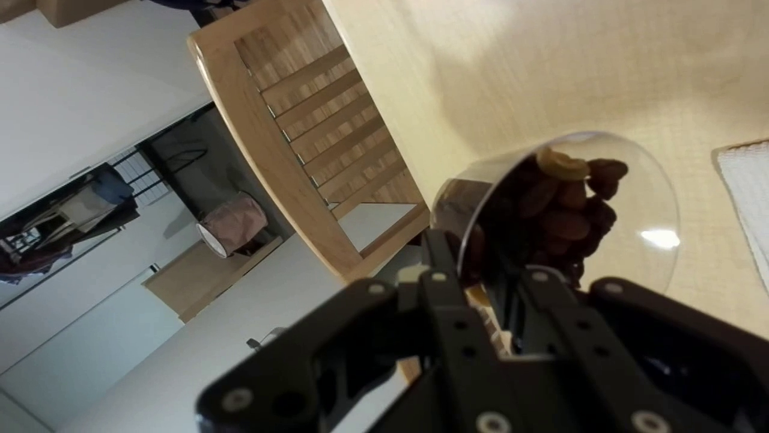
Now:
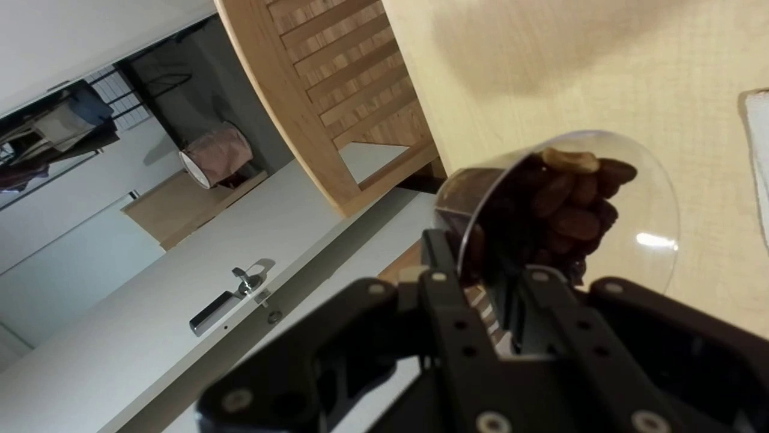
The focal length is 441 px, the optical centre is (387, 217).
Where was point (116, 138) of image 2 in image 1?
[137, 215]
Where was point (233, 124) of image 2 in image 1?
[248, 194]
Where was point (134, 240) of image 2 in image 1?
[155, 313]
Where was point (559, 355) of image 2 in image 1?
on the gripper
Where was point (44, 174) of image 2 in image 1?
[68, 255]
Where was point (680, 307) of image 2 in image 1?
on the gripper
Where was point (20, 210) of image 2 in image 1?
[44, 291]
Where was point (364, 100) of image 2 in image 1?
[360, 170]
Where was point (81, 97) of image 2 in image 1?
[103, 179]
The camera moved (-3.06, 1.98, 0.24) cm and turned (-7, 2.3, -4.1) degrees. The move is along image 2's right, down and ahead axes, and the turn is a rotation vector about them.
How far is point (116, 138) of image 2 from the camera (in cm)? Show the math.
Same point in image 1: (137, 215)
Lens distortion: small
Corrected for the turn = (137, 215) rotated by (7, -2.3, 4.1) degrees = (113, 141)
Shift in x = 113 - 116 = -3 px, too small to triangulate
Depth by eye ≈ 321.9 cm
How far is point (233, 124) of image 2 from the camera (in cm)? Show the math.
Same point in image 1: (248, 194)
Lens distortion: small
Corrected for the turn = (248, 194) rotated by (7, -2.3, 4.1) degrees = (230, 128)
Shift in y = 128 - 124 = 4 px, too small to triangulate
Depth by eye ≈ 345.8 cm
